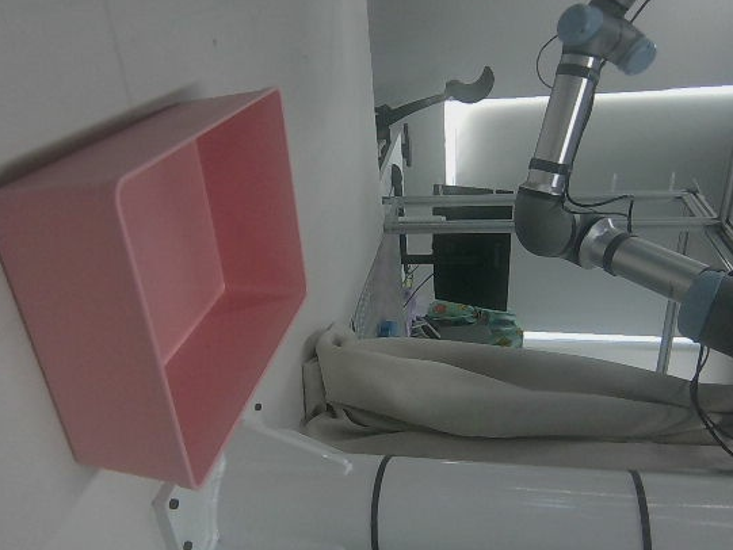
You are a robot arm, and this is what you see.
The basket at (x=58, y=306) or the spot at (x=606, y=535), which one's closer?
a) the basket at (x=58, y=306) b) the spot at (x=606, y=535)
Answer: a
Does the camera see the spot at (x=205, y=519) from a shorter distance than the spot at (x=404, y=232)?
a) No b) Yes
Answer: b
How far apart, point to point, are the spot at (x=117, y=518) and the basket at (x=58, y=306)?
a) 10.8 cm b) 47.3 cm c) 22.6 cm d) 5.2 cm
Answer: c
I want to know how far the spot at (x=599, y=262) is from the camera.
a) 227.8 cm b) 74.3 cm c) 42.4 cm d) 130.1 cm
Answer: d
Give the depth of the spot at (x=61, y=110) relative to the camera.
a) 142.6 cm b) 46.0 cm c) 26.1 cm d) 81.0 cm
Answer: b
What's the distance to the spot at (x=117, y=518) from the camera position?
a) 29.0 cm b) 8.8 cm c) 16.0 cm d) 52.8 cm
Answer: d
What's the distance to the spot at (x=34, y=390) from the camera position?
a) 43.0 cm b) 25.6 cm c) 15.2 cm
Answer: a
